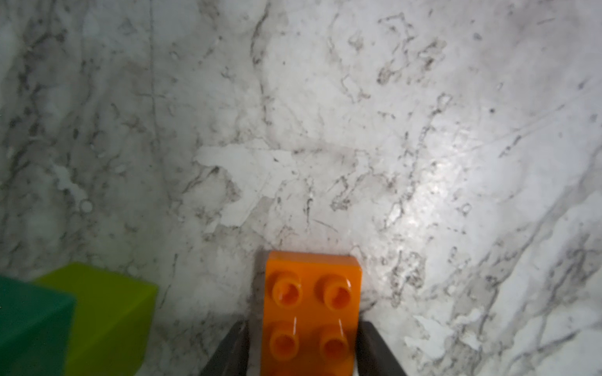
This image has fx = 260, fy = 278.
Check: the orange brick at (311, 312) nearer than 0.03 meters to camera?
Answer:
No
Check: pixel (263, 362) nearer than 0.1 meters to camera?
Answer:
Yes
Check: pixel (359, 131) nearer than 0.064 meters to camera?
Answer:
No
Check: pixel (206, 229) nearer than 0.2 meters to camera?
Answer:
Yes
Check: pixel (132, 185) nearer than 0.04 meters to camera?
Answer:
No
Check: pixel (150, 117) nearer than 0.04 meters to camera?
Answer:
No
